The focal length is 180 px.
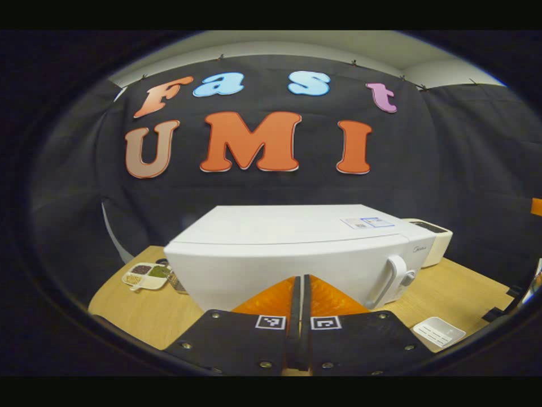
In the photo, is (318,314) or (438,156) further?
(438,156)

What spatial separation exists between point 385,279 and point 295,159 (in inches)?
22.35

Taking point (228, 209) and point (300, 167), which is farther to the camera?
point (300, 167)

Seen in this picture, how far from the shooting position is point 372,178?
0.699 m

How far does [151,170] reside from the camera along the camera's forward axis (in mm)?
654

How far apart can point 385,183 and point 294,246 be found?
714mm

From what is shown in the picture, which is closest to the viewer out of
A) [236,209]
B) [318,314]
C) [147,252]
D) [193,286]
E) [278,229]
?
[318,314]

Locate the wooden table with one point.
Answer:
(458,291)

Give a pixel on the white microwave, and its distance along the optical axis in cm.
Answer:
[294,257], 21.0 cm

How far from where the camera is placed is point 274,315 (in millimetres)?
88

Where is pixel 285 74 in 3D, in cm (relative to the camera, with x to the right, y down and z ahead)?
(4.0, -65.1, 60.8)

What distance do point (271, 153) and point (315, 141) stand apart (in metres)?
0.186

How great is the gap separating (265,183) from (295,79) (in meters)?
0.549

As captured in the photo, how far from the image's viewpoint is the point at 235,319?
7.6 centimetres

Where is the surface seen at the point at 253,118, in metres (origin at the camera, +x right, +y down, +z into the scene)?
(-0.078, -0.380, 0.642)

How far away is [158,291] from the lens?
15.36 inches

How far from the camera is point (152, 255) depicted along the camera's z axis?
0.614m

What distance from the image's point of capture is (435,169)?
0.691 m

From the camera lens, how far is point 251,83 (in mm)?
620
